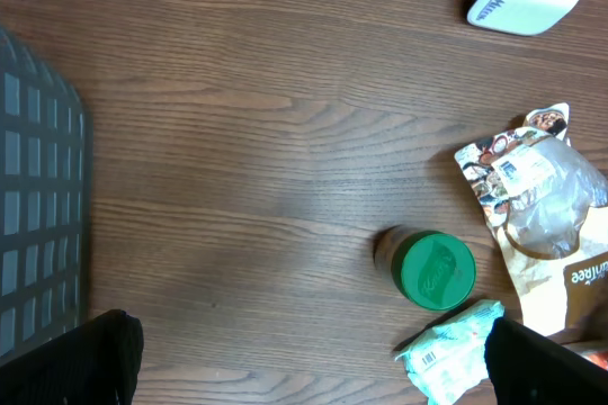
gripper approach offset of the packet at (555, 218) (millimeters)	245
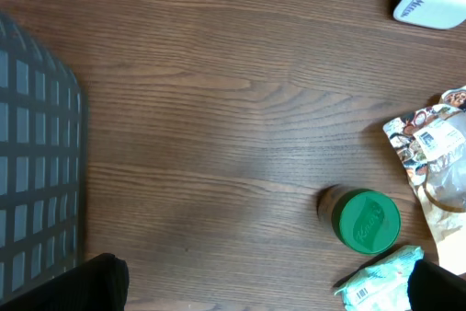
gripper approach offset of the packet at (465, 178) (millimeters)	245
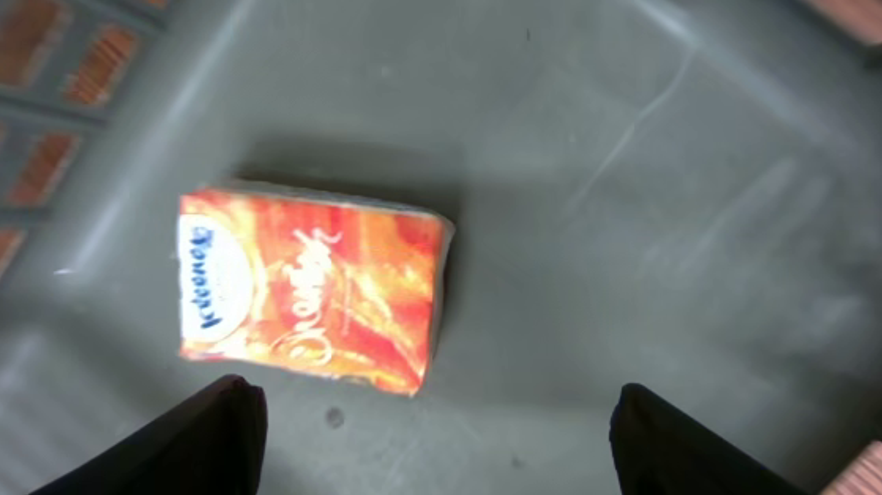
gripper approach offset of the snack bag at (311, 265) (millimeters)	51
